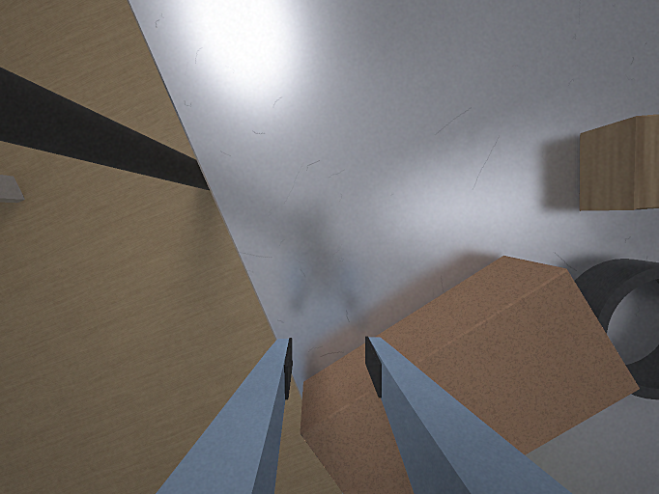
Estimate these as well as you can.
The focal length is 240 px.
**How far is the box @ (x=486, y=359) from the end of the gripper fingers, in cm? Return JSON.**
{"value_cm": 9}

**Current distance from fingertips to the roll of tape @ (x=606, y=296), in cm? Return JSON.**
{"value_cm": 19}

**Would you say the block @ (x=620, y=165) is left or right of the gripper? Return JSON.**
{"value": "right"}

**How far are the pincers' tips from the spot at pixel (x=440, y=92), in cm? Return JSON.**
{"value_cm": 19}

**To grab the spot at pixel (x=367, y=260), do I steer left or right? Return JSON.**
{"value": "right"}

